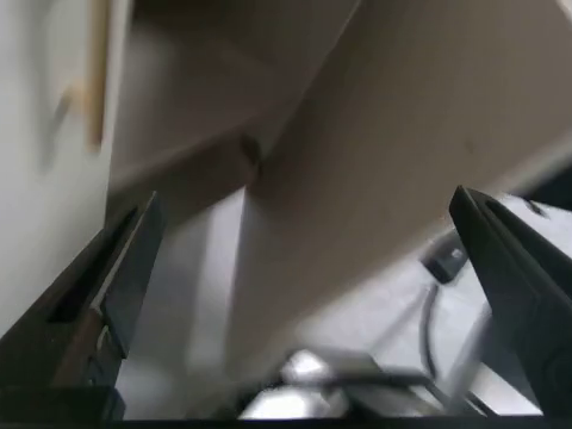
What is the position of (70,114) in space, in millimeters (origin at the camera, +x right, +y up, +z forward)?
(-135, 63, 241)

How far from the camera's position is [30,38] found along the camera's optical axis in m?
0.172

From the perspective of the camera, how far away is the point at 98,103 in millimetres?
222

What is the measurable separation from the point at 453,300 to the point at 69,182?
1.112 metres

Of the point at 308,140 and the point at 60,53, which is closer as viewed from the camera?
the point at 60,53

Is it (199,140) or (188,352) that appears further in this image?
(188,352)

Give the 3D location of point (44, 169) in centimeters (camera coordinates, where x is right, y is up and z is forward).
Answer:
(-17.0, 3.1, 26.9)

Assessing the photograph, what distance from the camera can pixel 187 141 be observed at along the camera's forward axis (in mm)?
493

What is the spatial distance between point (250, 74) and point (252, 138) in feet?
0.567

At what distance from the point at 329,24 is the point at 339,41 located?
0.090ft

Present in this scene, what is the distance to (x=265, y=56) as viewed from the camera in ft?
2.150

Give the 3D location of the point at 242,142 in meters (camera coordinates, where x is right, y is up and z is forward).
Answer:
(-0.089, 0.147, 0.791)

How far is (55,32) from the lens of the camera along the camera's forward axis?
17.9 centimetres

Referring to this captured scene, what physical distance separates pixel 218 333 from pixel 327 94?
522 millimetres

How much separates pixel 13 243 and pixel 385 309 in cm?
92.2

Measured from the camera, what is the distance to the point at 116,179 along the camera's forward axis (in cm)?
41.8

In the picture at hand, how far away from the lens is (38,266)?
392 mm

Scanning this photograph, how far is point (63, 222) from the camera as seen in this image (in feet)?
1.171

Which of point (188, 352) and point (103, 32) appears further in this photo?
point (188, 352)

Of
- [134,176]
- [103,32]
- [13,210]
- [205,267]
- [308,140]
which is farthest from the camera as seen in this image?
[205,267]

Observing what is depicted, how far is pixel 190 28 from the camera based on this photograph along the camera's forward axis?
1.987 ft

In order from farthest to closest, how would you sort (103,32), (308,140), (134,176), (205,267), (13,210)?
(205,267), (308,140), (134,176), (13,210), (103,32)

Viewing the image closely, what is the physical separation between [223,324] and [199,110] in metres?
0.475
